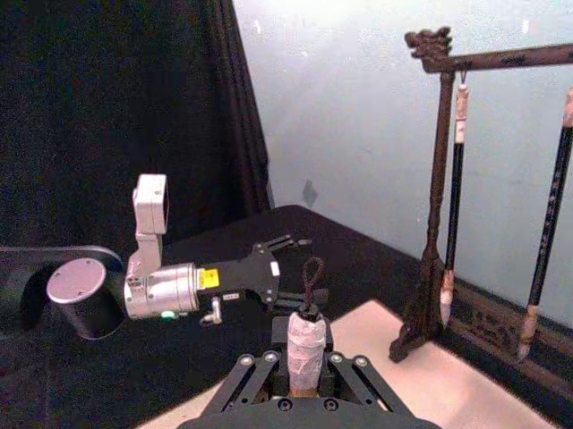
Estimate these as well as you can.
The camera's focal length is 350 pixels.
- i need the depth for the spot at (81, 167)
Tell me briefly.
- The spot at (81, 167) sits about 80.8cm away.
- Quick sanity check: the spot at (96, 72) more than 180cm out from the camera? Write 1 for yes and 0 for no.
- 0
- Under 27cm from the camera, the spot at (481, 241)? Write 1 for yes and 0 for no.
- 0
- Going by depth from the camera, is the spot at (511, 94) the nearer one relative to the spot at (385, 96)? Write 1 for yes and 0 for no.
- 1
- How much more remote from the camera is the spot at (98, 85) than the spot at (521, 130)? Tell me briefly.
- It's 36.1cm farther away.
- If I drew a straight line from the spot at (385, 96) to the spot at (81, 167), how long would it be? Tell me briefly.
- It's about 68.1cm.
